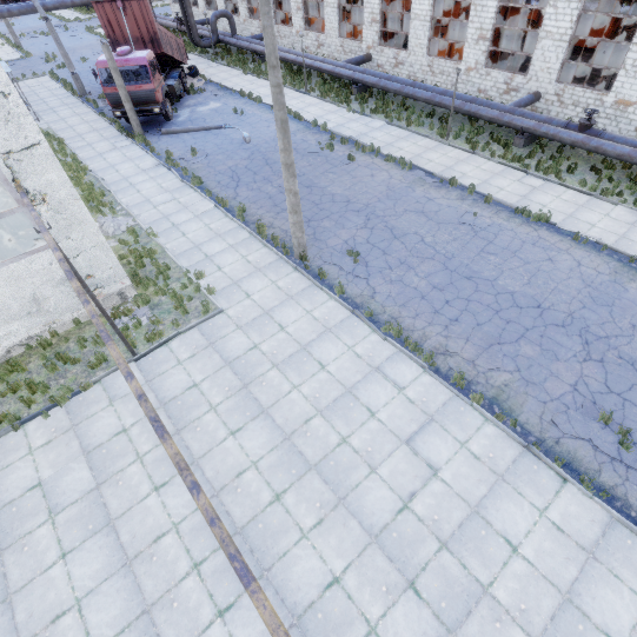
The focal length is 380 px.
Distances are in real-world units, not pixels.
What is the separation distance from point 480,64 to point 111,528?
1120 inches

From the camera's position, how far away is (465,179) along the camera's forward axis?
674 inches

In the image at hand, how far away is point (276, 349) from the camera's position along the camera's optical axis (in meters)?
11.3

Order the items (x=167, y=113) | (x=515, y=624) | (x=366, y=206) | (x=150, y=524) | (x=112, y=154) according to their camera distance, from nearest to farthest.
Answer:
(x=515, y=624), (x=150, y=524), (x=366, y=206), (x=112, y=154), (x=167, y=113)

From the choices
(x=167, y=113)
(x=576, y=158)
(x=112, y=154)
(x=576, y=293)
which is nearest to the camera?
(x=576, y=293)

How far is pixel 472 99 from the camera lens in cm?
2069

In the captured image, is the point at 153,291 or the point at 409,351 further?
the point at 153,291

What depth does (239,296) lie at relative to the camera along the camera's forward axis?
13042 mm

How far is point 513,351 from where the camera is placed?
34.5ft

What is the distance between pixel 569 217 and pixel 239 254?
1317 centimetres

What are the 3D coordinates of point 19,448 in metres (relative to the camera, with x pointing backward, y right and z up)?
(-9.89, -7.49, -3.26)

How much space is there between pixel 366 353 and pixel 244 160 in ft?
46.6

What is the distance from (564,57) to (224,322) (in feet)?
72.9

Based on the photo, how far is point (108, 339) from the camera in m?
5.87

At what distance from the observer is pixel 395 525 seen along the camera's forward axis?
25.7 feet

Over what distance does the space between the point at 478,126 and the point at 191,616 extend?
23.1 meters

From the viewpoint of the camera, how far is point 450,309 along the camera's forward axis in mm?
11822

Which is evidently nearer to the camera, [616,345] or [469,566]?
[469,566]

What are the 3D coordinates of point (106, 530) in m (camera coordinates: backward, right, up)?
(-8.30, -4.50, -4.53)

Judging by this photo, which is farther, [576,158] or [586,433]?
[576,158]

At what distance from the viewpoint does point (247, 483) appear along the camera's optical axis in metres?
8.73

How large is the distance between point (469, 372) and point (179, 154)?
19.3 m

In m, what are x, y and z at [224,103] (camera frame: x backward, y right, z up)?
(-26.62, -6.49, 15.03)
